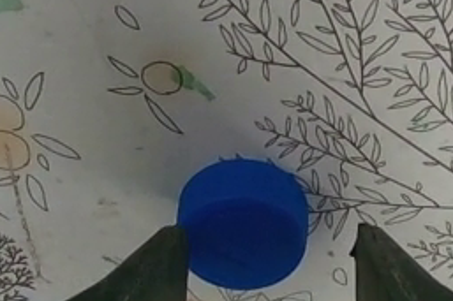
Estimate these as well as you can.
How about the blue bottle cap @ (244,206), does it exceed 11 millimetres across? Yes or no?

yes

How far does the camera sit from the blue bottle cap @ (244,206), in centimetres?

Close to 14.7 centimetres.

